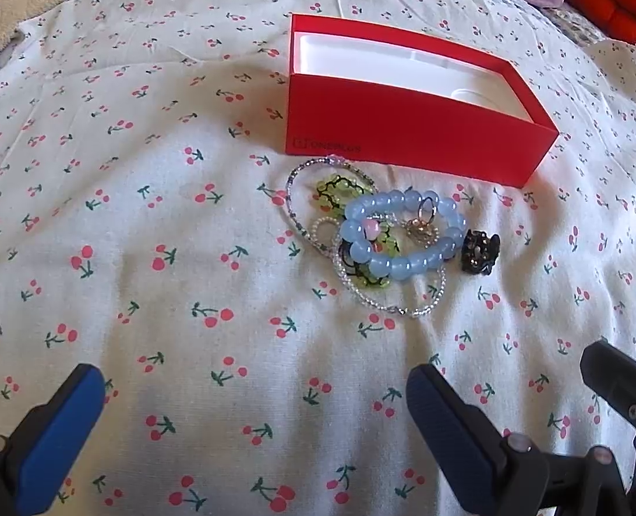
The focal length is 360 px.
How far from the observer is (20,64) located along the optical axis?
0.267 m

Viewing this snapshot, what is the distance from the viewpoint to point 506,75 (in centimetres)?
23.7

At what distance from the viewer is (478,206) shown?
213 millimetres

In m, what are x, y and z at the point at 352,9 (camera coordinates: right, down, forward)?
(0.051, -0.274, 0.329)

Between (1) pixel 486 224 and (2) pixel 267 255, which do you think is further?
(1) pixel 486 224

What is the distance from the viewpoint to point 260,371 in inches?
5.72

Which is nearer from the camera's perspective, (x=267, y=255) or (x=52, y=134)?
(x=267, y=255)

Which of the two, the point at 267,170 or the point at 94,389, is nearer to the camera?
the point at 94,389

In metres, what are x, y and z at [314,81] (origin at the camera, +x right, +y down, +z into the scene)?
(0.001, -0.091, 0.170)

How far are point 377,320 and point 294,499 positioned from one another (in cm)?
8.9

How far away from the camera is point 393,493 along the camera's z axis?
0.419ft

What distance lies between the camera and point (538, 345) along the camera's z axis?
0.171 metres

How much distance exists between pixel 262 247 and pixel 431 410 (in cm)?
11.4

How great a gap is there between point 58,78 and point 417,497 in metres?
0.412

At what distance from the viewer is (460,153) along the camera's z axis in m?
0.210

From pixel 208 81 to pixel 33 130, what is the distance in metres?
0.153

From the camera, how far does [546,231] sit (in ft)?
0.683
